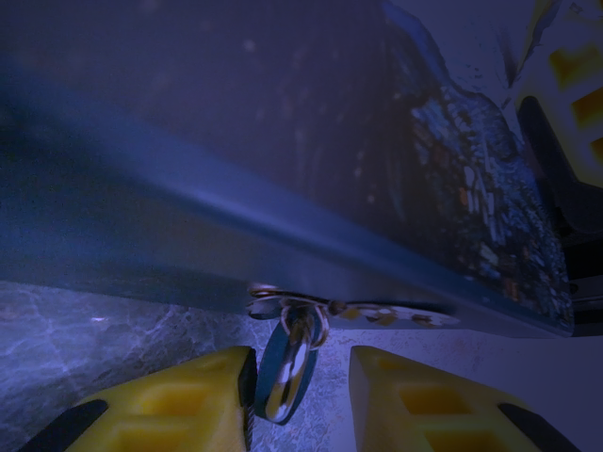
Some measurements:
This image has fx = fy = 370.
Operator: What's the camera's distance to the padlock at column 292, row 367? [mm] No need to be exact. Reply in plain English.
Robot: Along the camera's viewing axis, the padlock at column 292, row 367 is 68 mm out.
